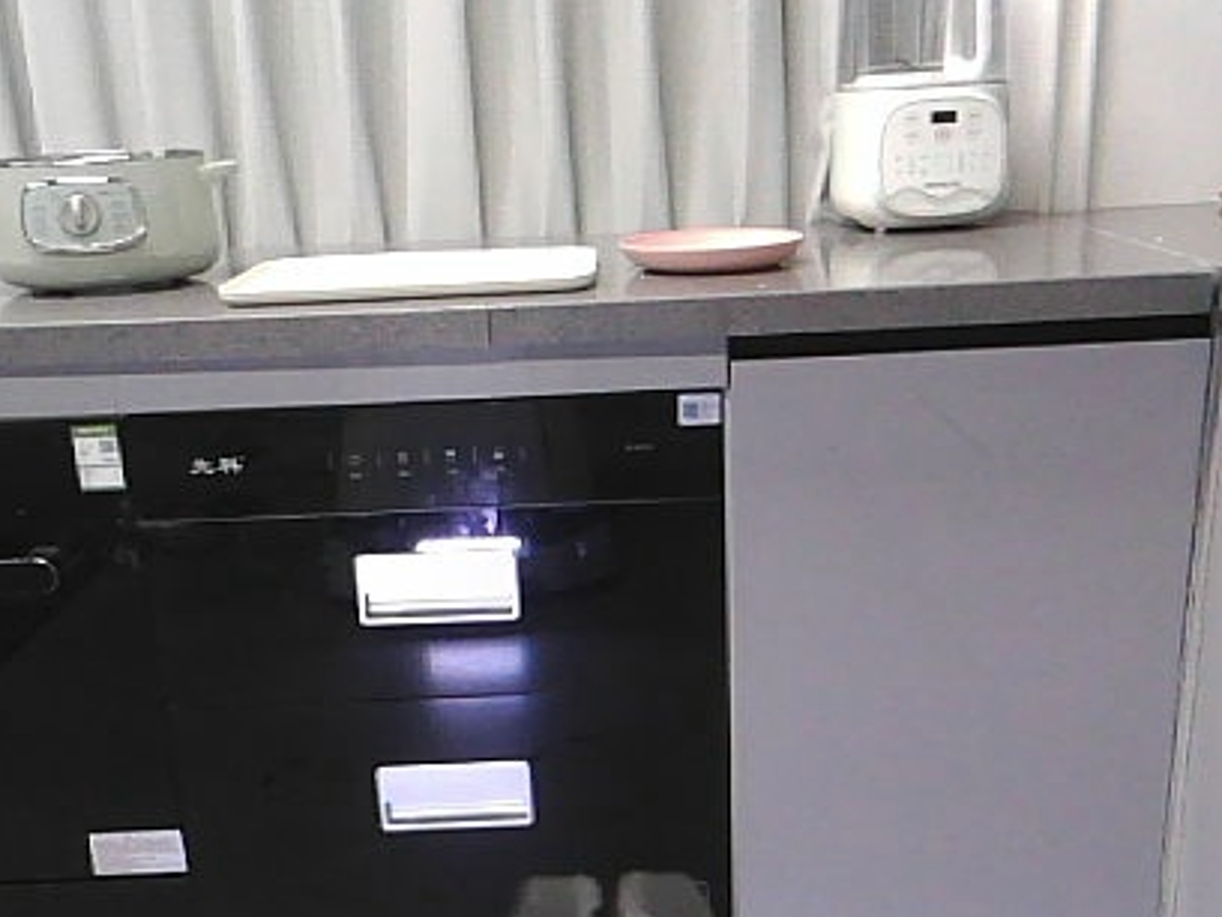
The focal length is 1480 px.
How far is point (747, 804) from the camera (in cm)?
160.7
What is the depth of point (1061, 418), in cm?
144.9
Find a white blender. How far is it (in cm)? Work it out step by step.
Pixel: (920, 109)
Endpoints: (840, 86), (1004, 86)
Apparent span = 1004 - 840 = 164 px
Physical span ≈ 19.3 cm
Depth = focal length · physical span / apparent span = 1480 · 19.3 / 164 = 174.2 cm
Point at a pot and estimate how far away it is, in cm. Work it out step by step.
Pixel: (76, 220)
Endpoints: (88, 154), (95, 286)
Apparent span = √((95 - 88)² + (286 - 154)²) = 132 px
Physical span ≈ 13.2 cm
Depth = focal length · physical span / apparent span = 1480 · 13.2 / 132 = 148.0 cm
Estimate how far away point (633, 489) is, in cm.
148.1
